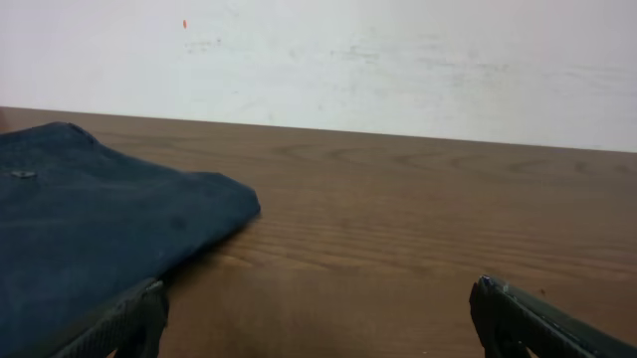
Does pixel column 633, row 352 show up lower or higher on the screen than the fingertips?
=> lower
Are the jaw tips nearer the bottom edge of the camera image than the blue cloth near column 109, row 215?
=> yes
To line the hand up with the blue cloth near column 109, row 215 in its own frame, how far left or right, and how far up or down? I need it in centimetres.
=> left by 17 / down by 6
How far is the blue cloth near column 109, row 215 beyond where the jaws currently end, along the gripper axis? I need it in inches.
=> 6
